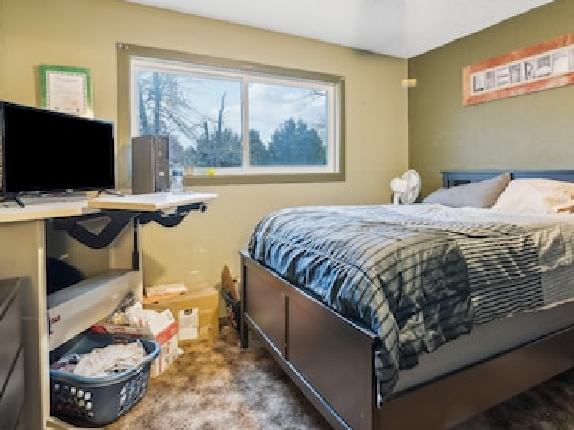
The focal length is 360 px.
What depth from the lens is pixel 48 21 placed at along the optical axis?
92.6 inches

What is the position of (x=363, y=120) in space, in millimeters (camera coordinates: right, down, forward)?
(794, -975, 3514)

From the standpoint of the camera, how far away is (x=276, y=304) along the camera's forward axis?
6.50ft

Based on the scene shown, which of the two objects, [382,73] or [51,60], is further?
[382,73]

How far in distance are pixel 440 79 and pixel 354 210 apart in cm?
188

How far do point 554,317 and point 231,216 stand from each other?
223 cm

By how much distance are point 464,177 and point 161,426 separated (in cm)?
288

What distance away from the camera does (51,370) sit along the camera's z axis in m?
1.83

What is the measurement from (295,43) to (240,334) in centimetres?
242

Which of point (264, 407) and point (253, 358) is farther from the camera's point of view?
point (253, 358)

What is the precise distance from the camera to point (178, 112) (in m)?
2.90

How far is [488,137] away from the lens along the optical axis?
117 inches

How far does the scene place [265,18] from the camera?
2.72 m

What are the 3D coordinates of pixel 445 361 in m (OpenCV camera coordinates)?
(0.61, 0.55, 1.41)

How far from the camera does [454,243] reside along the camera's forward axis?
1438 millimetres

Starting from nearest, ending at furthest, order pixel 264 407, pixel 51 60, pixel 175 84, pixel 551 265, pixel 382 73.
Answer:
pixel 551 265, pixel 264 407, pixel 51 60, pixel 175 84, pixel 382 73

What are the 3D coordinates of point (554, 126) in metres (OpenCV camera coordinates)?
(2.02, -0.67, 2.49)

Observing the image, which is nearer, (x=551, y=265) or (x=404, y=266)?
(x=404, y=266)

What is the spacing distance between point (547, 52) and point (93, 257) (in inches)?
141

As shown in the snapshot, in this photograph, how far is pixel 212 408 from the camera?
6.37 feet

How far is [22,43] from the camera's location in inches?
91.3

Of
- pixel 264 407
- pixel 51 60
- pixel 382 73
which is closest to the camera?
pixel 264 407

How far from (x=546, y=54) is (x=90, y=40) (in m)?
3.30
